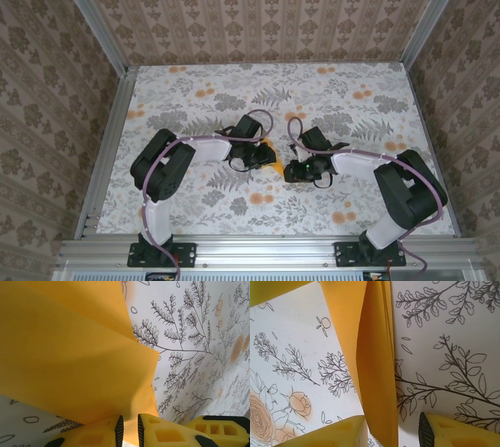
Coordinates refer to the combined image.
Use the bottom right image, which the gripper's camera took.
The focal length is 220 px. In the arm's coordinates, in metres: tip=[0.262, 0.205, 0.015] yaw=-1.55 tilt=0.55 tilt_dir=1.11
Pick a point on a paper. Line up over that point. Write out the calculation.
Paper: pixel (374, 357)
Spot straight below the gripper: (398, 421)
Offset right in the picture: about -0.010 m
Offset up in the picture: about 0.028 m
Picture right, in the arm's axes = (cos(yaw), sin(yaw)) = (cos(-1.55), sin(-1.55)) = (0.021, -1.000)
Picture up, in the arm's axes = (-sin(yaw), cos(yaw)) = (1.000, 0.021)
Move = offset right * picture right + offset up * picture up = -0.010 * (0.021, -1.000) + 0.028 * (1.000, 0.021) = (0.028, 0.011) m
Target = tip + move = (0.262, 0.205) + (0.028, 0.011) = (0.290, 0.216) m
Distance to move = sqrt(0.028^2 + 0.011^2) = 0.030 m
Lined up to begin with (within 0.02 m)? 0.030 >= 0.02, so no
